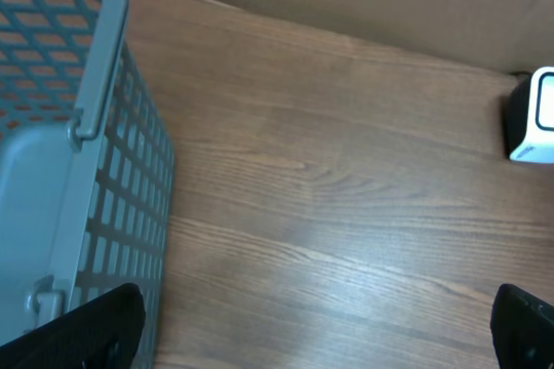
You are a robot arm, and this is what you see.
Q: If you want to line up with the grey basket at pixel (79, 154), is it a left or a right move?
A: Left.
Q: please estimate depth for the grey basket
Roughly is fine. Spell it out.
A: Twenty-one centimetres.
